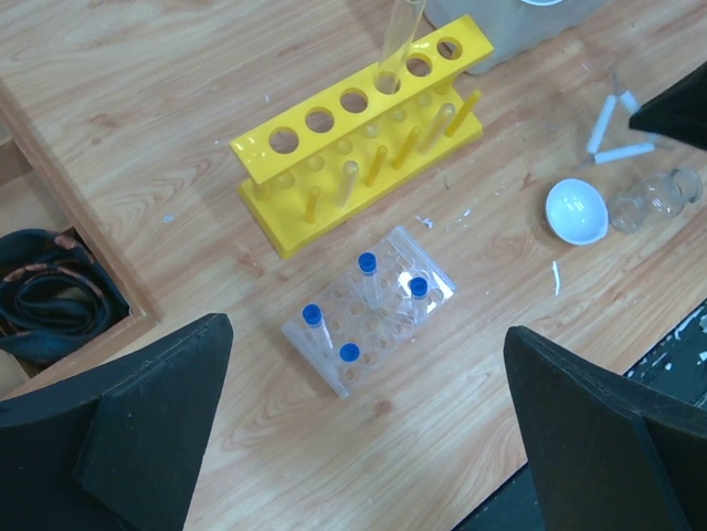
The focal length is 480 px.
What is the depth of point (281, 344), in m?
0.406
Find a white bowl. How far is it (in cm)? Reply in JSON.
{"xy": [574, 207], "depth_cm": 45.9}
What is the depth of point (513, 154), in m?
0.480
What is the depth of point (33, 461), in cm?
6.4
